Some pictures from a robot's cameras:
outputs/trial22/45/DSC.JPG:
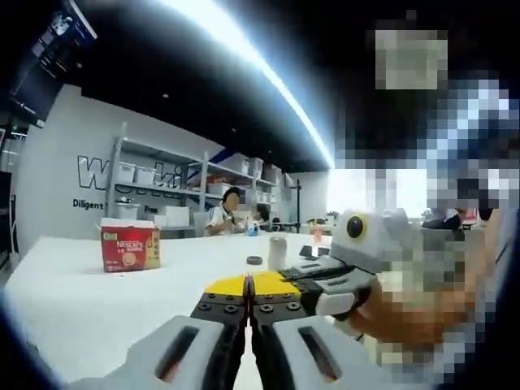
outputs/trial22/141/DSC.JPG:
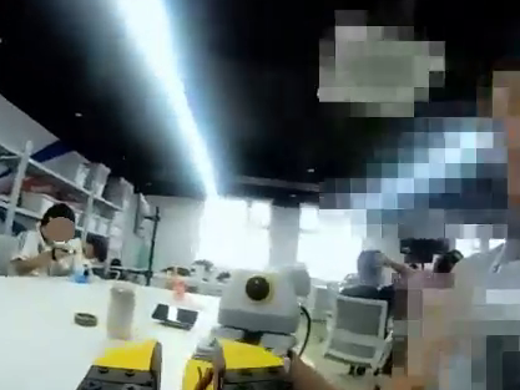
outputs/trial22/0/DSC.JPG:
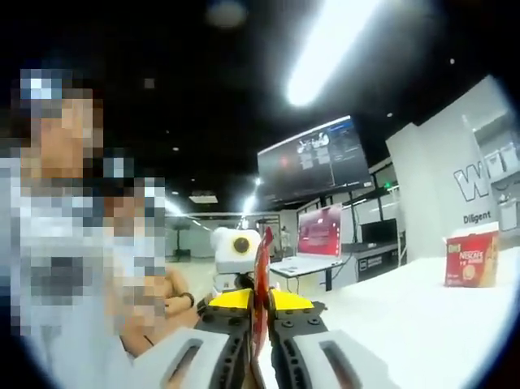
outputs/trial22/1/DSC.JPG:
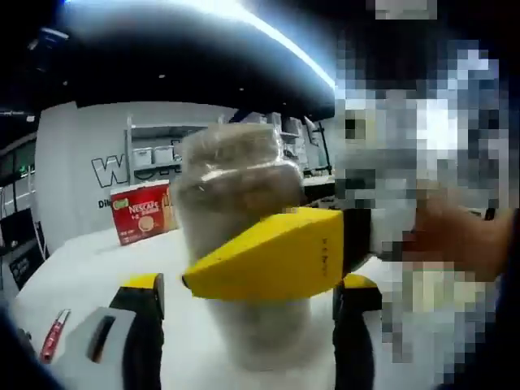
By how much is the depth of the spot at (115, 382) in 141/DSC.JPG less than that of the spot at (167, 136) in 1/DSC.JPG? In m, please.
2.41 meters

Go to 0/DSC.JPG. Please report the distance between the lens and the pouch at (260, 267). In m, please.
0.10 meters

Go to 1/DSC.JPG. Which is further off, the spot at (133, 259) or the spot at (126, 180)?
The spot at (126, 180)

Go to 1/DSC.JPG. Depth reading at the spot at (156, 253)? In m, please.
0.36 meters

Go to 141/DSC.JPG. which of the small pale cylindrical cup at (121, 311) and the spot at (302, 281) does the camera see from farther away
The small pale cylindrical cup at (121, 311)

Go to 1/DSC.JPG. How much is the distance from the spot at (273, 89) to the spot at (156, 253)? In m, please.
3.57 meters

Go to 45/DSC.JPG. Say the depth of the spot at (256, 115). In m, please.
2.77 meters

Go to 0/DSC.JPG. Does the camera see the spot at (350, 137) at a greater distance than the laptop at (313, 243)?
Nope

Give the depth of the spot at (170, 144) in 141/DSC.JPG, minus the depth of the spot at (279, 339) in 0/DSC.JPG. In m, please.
3.52 meters

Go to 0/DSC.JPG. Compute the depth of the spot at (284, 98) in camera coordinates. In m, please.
1.81 meters

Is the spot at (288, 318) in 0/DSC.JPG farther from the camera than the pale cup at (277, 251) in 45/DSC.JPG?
Nope

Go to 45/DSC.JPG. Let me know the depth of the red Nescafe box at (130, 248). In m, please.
0.48 meters

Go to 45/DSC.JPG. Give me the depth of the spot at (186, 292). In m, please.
0.43 meters

